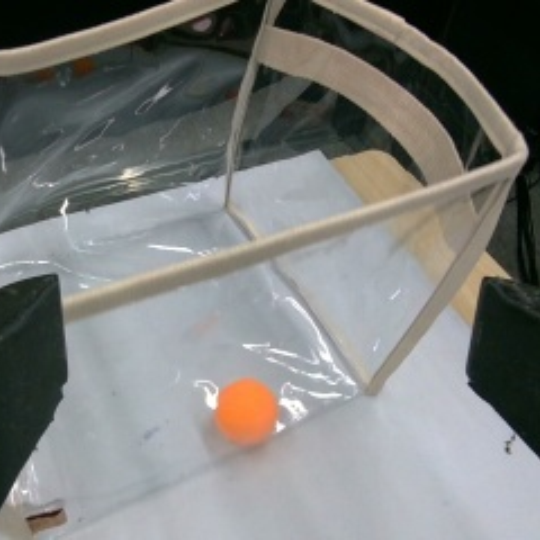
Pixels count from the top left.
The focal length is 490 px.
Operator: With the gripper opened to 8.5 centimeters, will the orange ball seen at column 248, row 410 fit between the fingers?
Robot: yes
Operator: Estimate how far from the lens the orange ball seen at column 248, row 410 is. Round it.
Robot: roughly 30 centimeters
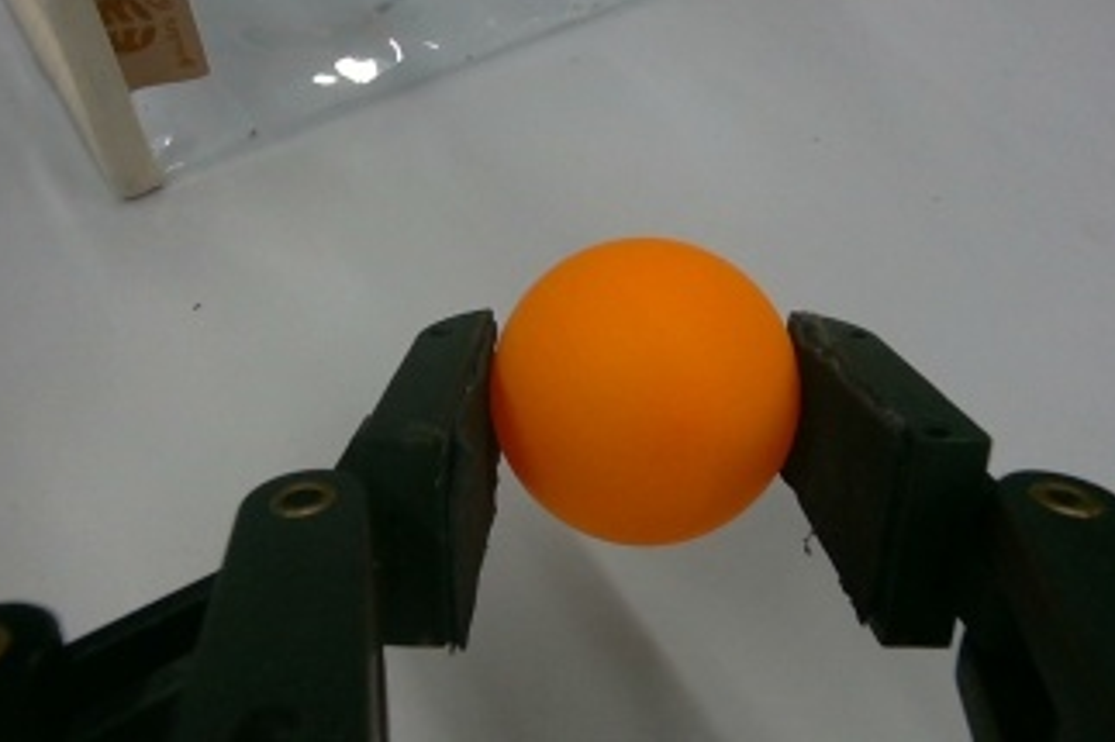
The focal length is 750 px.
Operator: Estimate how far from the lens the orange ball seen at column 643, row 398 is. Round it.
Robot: roughly 7 centimeters
